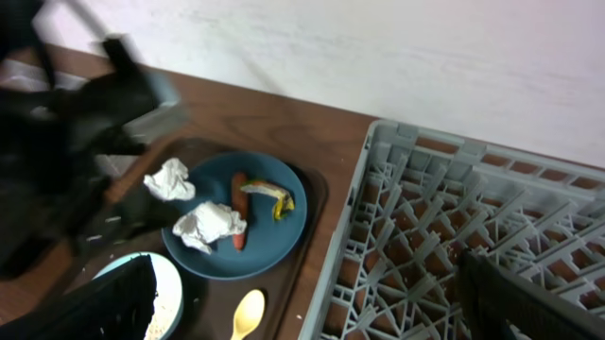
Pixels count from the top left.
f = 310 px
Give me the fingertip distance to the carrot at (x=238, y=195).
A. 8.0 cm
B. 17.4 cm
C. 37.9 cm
C.

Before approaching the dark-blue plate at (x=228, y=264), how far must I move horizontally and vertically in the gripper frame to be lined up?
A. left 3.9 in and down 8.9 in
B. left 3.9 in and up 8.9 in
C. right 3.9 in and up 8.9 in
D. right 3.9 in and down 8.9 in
A.

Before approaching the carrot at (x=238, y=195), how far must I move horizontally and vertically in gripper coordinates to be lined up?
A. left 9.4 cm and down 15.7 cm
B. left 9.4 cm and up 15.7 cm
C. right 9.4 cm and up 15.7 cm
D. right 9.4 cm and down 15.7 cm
A.

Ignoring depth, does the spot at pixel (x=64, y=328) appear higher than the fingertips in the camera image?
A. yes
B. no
B.

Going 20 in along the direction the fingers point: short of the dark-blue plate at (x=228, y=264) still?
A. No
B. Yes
A.

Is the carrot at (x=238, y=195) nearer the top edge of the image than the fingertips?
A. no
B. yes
B.

